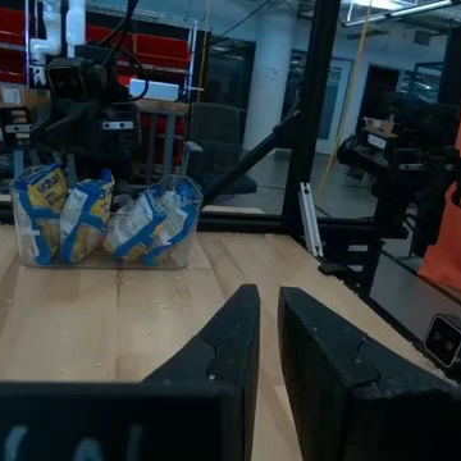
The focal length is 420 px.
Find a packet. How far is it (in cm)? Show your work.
Location: (85, 217)
Opposite edges: (73, 262), (94, 179)
Size in pixels = sqrt((94 - 73)**2 + (262 - 179)**2) = 86 px
Actual size ~ 12.0 cm
Depth = focal length * actual size / size in pixels = 420 * 12.0 / 86 = 58.6 cm
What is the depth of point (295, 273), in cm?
65.7
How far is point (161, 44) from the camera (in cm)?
464.5
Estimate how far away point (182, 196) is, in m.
0.614
